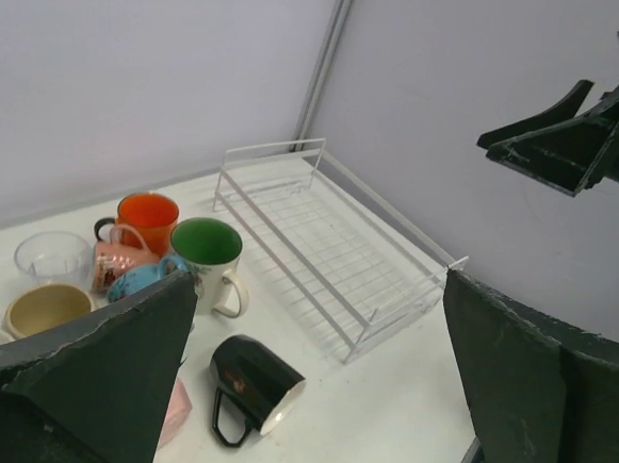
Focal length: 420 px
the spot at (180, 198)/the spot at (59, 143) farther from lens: the spot at (180, 198)
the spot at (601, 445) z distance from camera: 6.5 centimetres
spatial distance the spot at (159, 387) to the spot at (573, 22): 80.3 centimetres
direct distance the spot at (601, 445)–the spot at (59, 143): 75.6 centimetres
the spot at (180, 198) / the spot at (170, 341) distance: 73.8 centimetres
